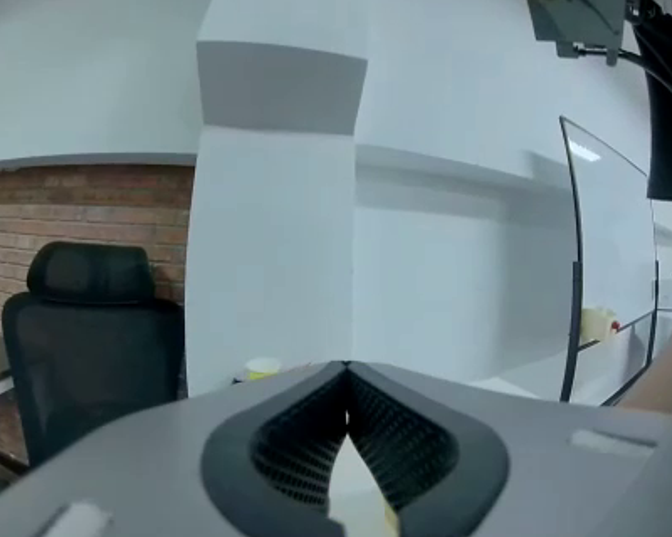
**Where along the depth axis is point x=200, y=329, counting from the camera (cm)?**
That's 57.7 cm.

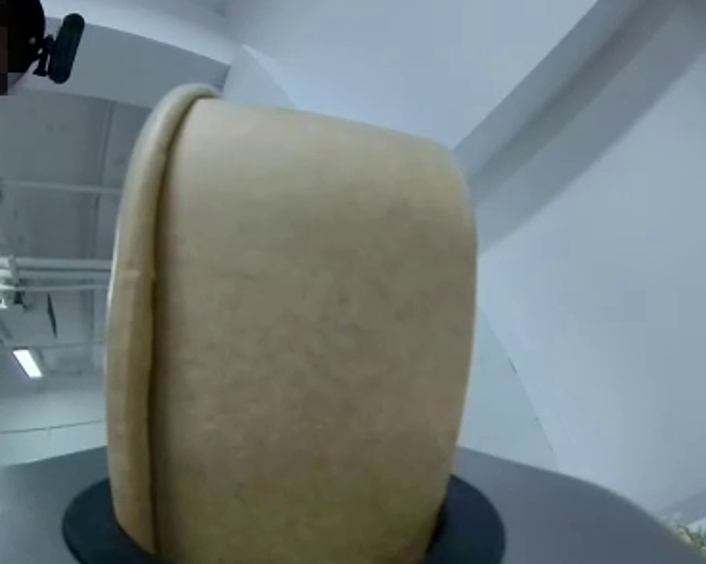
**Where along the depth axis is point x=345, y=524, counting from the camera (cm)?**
That's 6.2 cm.

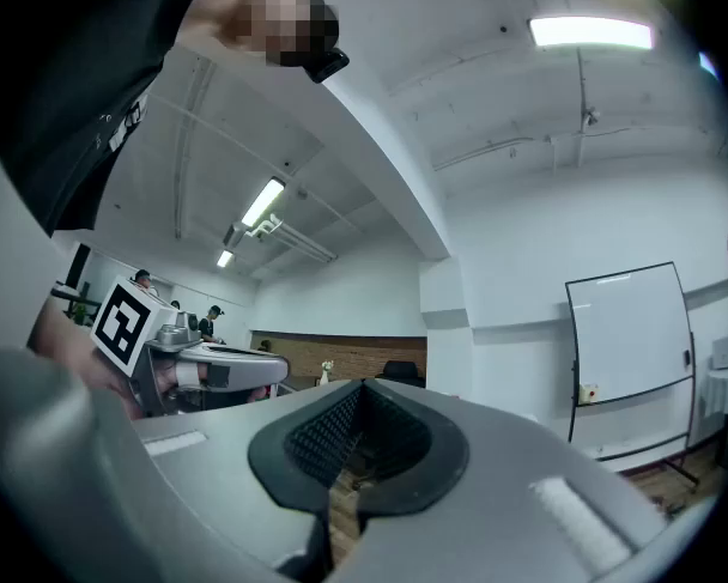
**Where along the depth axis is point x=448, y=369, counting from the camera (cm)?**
That's 143.2 cm.

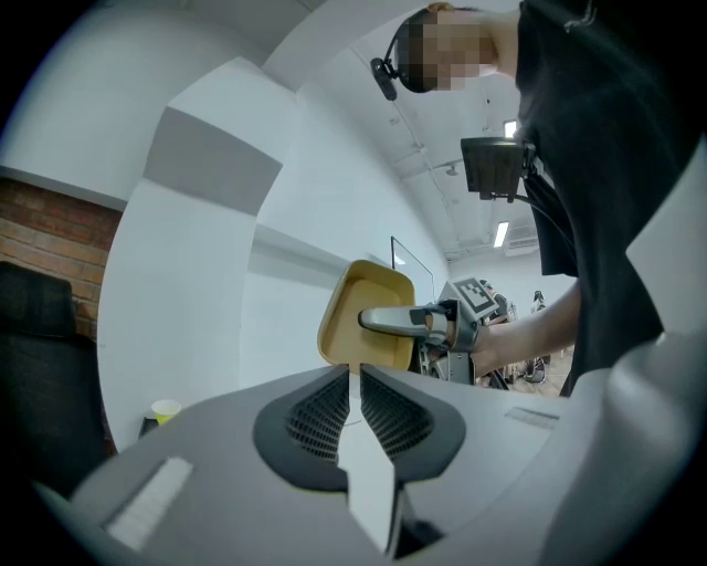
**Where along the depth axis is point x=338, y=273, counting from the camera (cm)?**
That's 105.6 cm.

